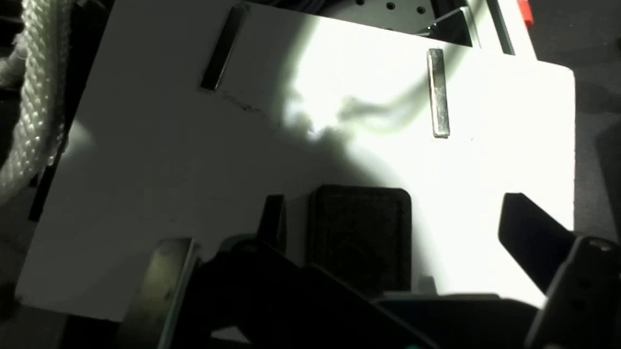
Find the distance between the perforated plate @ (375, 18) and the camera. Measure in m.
0.310 m
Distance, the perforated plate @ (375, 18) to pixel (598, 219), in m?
0.228 m
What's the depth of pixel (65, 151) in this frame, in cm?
22.8 cm
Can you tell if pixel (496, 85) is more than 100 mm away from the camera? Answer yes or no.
yes
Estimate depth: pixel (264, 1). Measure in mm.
298 mm
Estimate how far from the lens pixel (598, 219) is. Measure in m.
0.290 m
